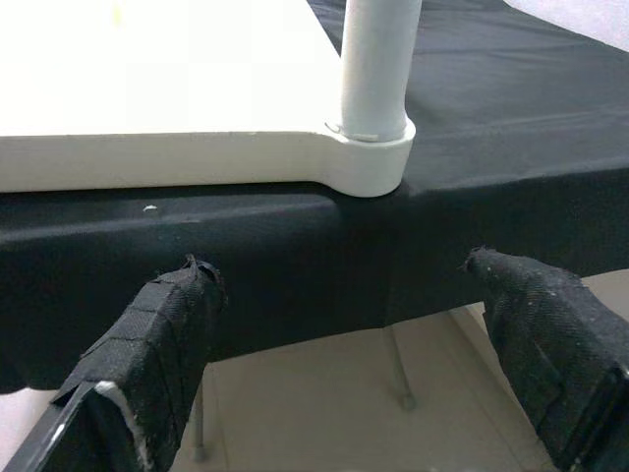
What depth does the camera see point x=412, y=201 at? Report lengths in metres.

0.231

Point x=459, y=428 or the corner socket at x=373, y=162, which one's closer?

corner socket at x=373, y=162

Point x=167, y=332 or point x=536, y=194: which one is farther away from the camera?

point x=536, y=194

What is the distance between the camera and point x=217, y=301? Report lengths in metres.

0.100

Which is the closer of the two, point x=178, y=318 or point x=611, y=213?

point x=178, y=318

How far do you reckon the corner socket at x=373, y=162 is from point x=611, y=213? Report lengths in metres.

0.194

I'm wondering how far point x=217, y=301 is from point x=178, y=318. Report lengths in metres.

0.023

